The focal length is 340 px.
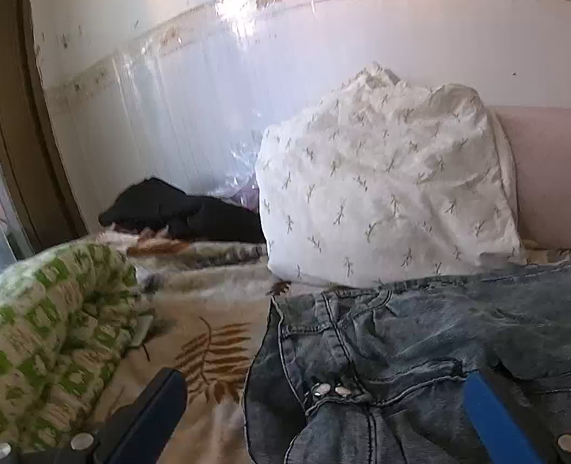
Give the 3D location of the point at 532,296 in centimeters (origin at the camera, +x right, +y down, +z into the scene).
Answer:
(29.7, 7.1, 31.8)

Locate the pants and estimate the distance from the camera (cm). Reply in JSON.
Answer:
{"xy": [383, 389], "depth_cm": 24.4}

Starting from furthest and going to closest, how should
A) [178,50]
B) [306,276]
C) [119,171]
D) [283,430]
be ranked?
[119,171]
[178,50]
[306,276]
[283,430]

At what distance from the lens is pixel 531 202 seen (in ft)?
1.404

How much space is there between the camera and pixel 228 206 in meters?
0.600

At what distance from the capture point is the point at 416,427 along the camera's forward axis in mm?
205

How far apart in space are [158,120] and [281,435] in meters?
0.922

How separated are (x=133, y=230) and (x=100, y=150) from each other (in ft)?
1.840

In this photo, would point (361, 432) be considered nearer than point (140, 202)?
Yes

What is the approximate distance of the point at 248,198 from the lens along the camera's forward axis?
642 millimetres

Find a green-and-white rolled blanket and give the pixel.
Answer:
[25, 356]

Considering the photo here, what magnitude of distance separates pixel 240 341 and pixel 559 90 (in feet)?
2.840

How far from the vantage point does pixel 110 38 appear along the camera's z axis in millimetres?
837

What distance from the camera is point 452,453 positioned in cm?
17.5

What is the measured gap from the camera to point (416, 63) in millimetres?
651

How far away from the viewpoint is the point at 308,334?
13.72 inches

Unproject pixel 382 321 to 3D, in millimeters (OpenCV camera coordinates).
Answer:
(101, 93, 331)

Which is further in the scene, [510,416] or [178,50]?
[178,50]

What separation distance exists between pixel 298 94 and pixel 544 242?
2.044 feet
